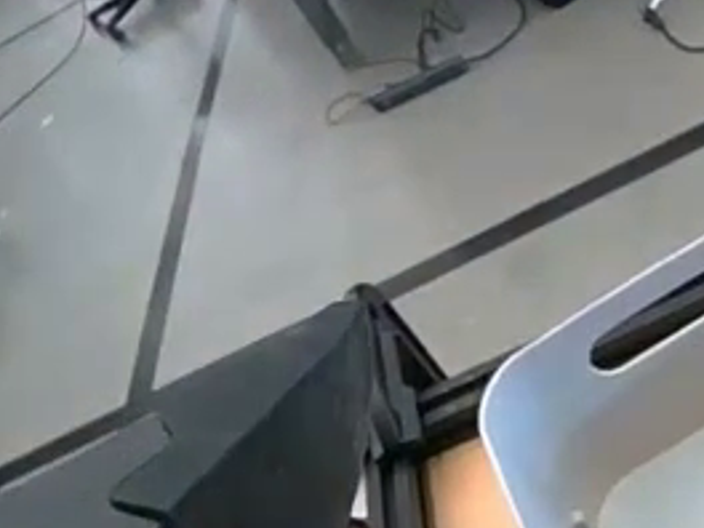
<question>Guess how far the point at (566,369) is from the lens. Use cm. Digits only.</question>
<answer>28.6</answer>
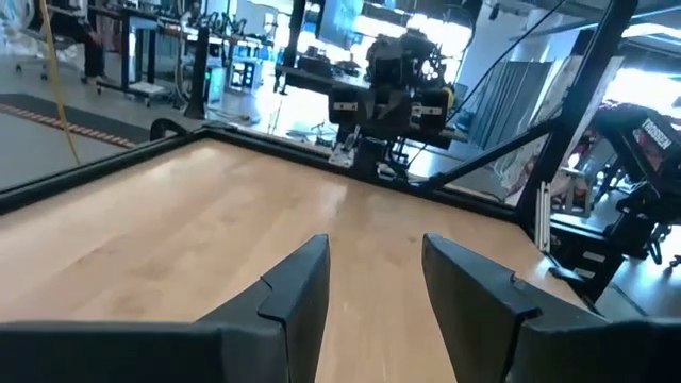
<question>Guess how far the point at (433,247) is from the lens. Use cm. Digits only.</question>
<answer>9.9</answer>
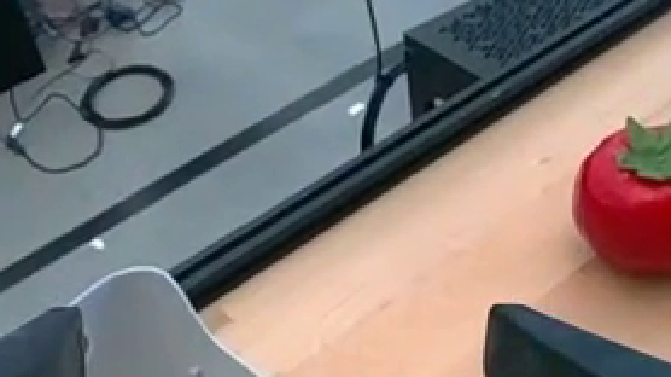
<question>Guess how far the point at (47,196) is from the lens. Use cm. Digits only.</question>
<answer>186.2</answer>
